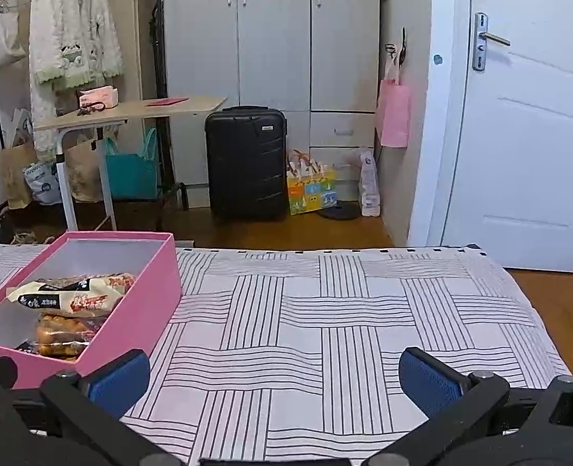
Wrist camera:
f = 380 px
What's nearer the camera in this picture, the spot at pixel <484, 99> or the spot at pixel <372, 379>? Answer in a sentence.
Of the spot at pixel <484, 99> and the spot at pixel <372, 379>, the one in front from the camera's view is the spot at pixel <372, 379>.

Need to know if the spot at pixel <448, 141> is further from the camera than the spot at pixel <288, 212>. (yes/no)
no

camera to the spot at pixel <503, 161> distance pls
Answer in a sentence.
Along the camera's viewing axis, the spot at pixel <503, 161> is 1.35 m out.

Depth to the spot at pixel <120, 376>, please. Answer in a sentence.
In this image, the depth of the spot at pixel <120, 376> is roughly 0.10 m.

Determine whether the spot at pixel <541, 24> is positioned at a distance of less than 0.6 m from the camera. (yes/no)
no

